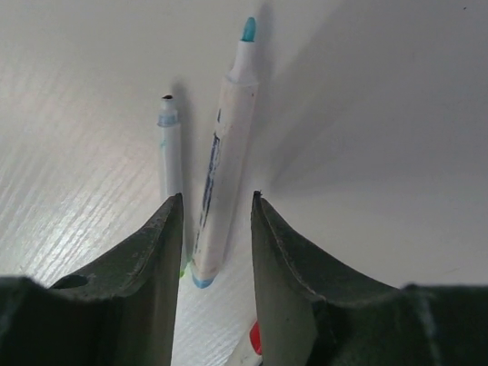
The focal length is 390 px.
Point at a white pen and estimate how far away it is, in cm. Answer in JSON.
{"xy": [241, 84], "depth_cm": 13.5}
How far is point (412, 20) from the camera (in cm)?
11.8
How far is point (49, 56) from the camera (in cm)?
15.1
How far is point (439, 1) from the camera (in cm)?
11.5
